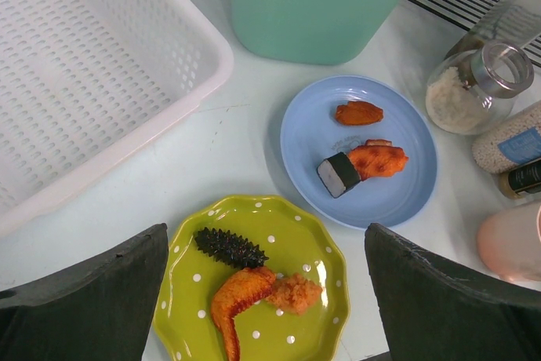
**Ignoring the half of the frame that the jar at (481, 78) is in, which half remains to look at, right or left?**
left

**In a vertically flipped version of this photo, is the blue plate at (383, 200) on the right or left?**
right

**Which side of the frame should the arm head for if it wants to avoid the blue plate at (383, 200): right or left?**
left

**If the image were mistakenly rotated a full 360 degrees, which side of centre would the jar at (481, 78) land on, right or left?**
right

